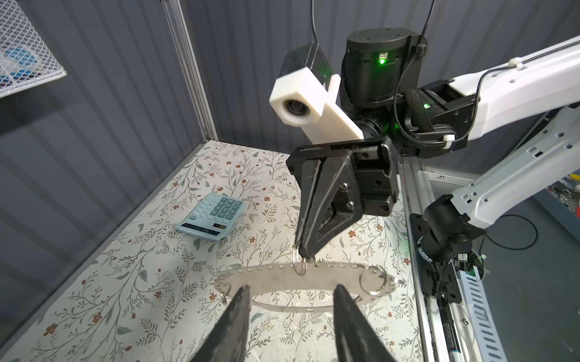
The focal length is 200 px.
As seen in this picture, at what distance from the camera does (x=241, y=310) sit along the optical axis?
0.080 metres

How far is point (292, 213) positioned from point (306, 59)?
1.485ft

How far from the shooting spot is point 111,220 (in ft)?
1.744

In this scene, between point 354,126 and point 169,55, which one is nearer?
point 354,126

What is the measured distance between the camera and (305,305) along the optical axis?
406 millimetres

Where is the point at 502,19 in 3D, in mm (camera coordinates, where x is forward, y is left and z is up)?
(424, -442, 316)

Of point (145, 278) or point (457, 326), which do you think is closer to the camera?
point (457, 326)

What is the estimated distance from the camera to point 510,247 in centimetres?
48.8

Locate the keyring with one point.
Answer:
(370,281)

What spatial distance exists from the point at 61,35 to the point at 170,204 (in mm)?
387

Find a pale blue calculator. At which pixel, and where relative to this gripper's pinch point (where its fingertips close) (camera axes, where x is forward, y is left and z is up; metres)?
[213, 216], offset (0.431, 0.196, -0.034)

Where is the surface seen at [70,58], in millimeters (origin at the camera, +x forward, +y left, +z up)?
(400, 433, 227)

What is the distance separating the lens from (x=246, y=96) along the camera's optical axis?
0.699 m

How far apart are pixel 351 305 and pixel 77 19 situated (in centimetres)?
64.6

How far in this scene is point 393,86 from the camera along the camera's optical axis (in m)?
0.214

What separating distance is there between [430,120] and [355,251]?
334 mm

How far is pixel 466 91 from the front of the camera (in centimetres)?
24.2

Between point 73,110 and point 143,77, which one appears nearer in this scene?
point 73,110

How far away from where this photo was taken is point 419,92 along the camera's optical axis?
23.9cm
